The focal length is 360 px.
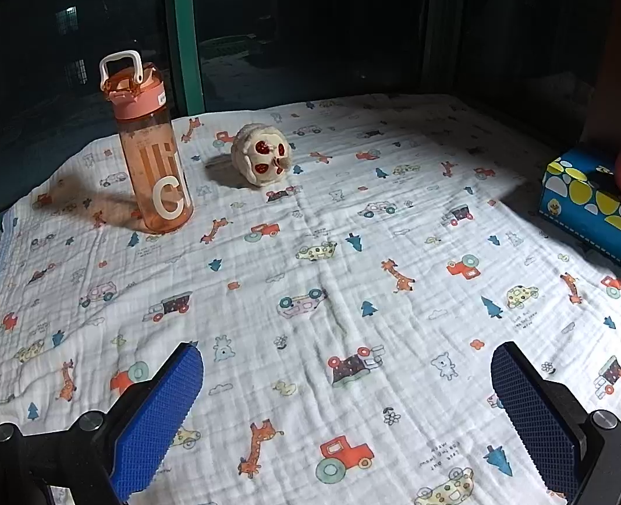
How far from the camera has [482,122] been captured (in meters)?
0.703

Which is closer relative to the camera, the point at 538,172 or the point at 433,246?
the point at 433,246

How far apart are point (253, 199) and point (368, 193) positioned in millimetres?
162

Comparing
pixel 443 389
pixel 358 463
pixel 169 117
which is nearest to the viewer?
pixel 358 463

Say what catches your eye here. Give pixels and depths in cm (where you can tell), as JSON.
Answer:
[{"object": "printed cloth", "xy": [333, 268], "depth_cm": 39.0}, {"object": "orange water bottle", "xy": [145, 143]}, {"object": "small cream skull-shaped toy", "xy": [260, 155], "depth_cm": 47.8}]

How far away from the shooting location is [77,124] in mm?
518

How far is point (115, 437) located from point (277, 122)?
2.196 ft

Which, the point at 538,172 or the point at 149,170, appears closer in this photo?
the point at 149,170

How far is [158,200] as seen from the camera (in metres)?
0.415

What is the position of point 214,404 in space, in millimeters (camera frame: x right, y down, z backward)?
(-83, 127, -275)

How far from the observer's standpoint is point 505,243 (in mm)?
404

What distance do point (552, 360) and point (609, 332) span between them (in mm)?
90

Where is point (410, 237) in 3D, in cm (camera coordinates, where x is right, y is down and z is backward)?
(12.1, -1.8, -42.2)

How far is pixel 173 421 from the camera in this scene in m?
0.091

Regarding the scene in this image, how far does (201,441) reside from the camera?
250mm

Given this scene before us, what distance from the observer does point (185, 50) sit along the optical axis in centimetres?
52.1

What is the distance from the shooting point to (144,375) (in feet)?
0.965

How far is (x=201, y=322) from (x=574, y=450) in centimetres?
33.3
